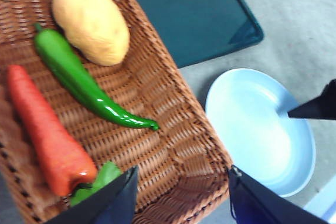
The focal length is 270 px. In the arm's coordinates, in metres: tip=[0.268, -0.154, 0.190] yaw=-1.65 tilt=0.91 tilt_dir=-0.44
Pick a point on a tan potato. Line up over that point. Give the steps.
Tan potato: at (91, 22)
Spot straight below the gripper: (113, 219)
Gap right in the image ≈ -0.057 m
Gap up in the image ≈ 0.180 m
Image right, in the arm's axes = (cos(yaw), sin(yaw)) = (cos(-1.65), sin(-1.65)) = (-0.079, -0.997)
Image up, in the arm's axes = (-sin(yaw), cos(yaw)) = (0.997, -0.079)
Move = gap right * image right + gap up * image up = -0.057 * (-0.079, -0.997) + 0.180 * (0.997, -0.079) = (0.184, 0.043) m
Goal = tip + move = (0.268, -0.154) + (0.184, 0.043) = (0.452, -0.111) m
Length of the move = sqrt(0.184^2 + 0.043^2) = 0.189 m
Already lined up (within 0.02 m)? 0.189 >= 0.02, so no
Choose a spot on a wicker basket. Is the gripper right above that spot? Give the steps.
Wicker basket: at (173, 156)
Spot straight below the gripper: (113, 219)
Gap right in the image ≈ 0.062 m
Gap up in the image ≈ 0.074 m
Image right, in the arm's axes = (cos(yaw), sin(yaw)) = (cos(-1.65), sin(-1.65)) = (-0.079, -0.997)
Image up, in the arm's axes = (-sin(yaw), cos(yaw)) = (0.997, -0.079)
Move = gap right * image right + gap up * image up = 0.062 * (-0.079, -0.997) + 0.074 * (0.997, -0.079) = (0.069, -0.068) m
Goal = tip + move = (0.268, -0.154) + (0.069, -0.068) = (0.337, -0.222) m
Length of the move = sqrt(0.069^2 + (-0.068)^2) = 0.097 m
Lined up (within 0.02 m)? 0.097 >= 0.02, so no
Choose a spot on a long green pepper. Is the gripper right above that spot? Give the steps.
Long green pepper: at (85, 86)
Spot straight below the gripper: (113, 219)
Gap right in the image ≈ -0.052 m
Gap up in the image ≈ 0.125 m
Image right, in the arm's axes = (cos(yaw), sin(yaw)) = (cos(-1.65), sin(-1.65)) = (-0.079, -0.997)
Image up, in the arm's axes = (-sin(yaw), cos(yaw)) = (0.997, -0.079)
Move = gap right * image right + gap up * image up = -0.052 * (-0.079, -0.997) + 0.125 * (0.997, -0.079) = (0.129, 0.042) m
Goal = tip + move = (0.268, -0.154) + (0.129, 0.042) = (0.397, -0.112) m
Length of the move = sqrt(0.129^2 + 0.042^2) = 0.136 m
Lined up (within 0.02 m)? 0.136 >= 0.02, so no
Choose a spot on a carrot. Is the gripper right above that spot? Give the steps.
Carrot: at (44, 135)
Spot straight below the gripper: (113, 219)
Gap right in the image ≈ -0.077 m
Gap up in the image ≈ 0.063 m
Image right, in the arm's axes = (cos(yaw), sin(yaw)) = (cos(-1.65), sin(-1.65)) = (-0.079, -0.997)
Image up, in the arm's axes = (-sin(yaw), cos(yaw)) = (0.997, -0.079)
Move = gap right * image right + gap up * image up = -0.077 * (-0.079, -0.997) + 0.063 * (0.997, -0.079) = (0.069, 0.072) m
Goal = tip + move = (0.268, -0.154) + (0.069, 0.072) = (0.337, -0.082) m
Length of the move = sqrt(0.069^2 + 0.072^2) = 0.100 m
Lined up (within 0.02 m)? 0.100 >= 0.02, so no
